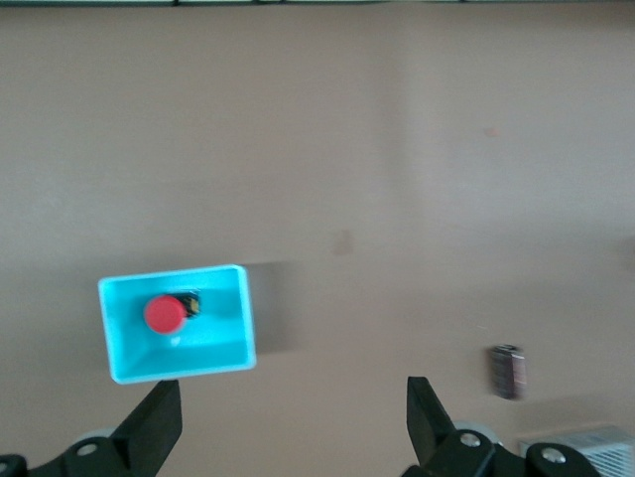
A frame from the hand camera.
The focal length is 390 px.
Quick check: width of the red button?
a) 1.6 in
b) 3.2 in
a
